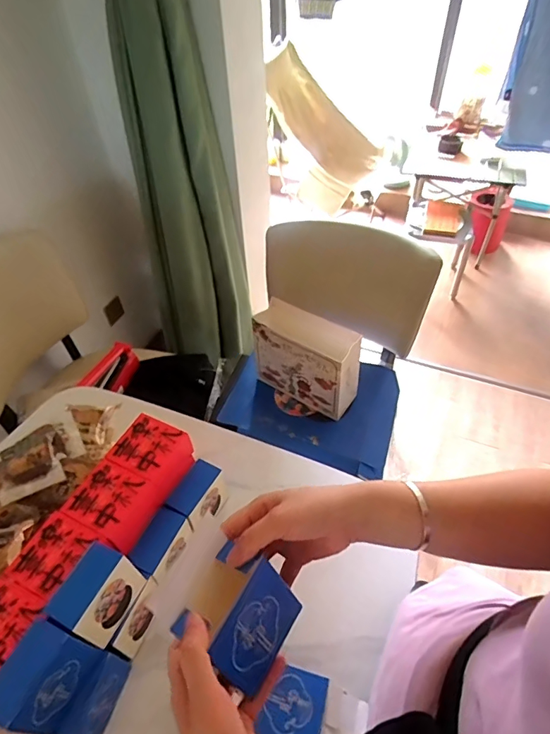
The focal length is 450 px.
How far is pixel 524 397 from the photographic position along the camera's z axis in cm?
168.6

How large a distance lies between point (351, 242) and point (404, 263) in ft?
0.47

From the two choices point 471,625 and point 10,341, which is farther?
point 10,341

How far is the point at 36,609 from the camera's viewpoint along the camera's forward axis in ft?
1.65

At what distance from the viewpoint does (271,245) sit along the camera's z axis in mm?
1242

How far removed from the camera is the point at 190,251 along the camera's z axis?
144.6 centimetres

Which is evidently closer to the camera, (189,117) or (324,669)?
(324,669)

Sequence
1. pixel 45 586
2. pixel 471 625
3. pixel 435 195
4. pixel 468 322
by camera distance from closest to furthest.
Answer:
pixel 471 625 < pixel 45 586 < pixel 468 322 < pixel 435 195

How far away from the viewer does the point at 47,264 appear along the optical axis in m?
1.23

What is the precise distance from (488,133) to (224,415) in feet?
6.19

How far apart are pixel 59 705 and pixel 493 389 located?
1.67 metres

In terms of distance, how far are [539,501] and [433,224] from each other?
1.86 metres

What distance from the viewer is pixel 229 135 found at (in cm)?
130.9

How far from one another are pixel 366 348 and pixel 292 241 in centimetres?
78.5

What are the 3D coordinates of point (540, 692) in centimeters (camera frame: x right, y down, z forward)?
(14.4, 17.7, 24.4)

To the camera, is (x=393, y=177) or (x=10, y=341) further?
(x=393, y=177)

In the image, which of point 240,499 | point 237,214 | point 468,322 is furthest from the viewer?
point 468,322

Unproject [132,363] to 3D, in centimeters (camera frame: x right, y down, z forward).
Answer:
(-41.1, -1.1, 129.4)

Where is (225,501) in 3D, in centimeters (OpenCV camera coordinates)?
(-7.8, 21.3, 71.4)

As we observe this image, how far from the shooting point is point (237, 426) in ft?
3.73

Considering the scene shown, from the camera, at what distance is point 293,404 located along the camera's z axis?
118.1 cm

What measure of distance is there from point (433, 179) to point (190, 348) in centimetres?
140.7

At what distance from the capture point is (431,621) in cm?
47.6
